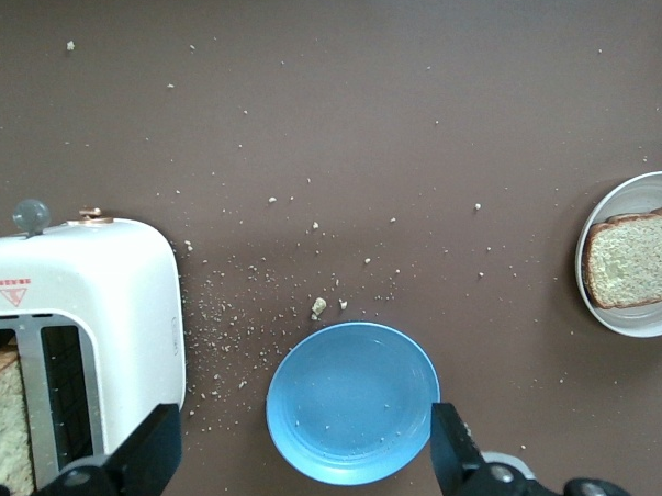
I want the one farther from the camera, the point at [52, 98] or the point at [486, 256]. point at [486, 256]
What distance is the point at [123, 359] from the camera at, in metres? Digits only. 0.308
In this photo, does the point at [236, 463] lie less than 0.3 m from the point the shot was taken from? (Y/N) N
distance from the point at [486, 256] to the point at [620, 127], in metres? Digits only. 0.215
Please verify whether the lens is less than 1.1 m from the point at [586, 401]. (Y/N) Y
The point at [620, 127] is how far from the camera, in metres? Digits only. 0.487
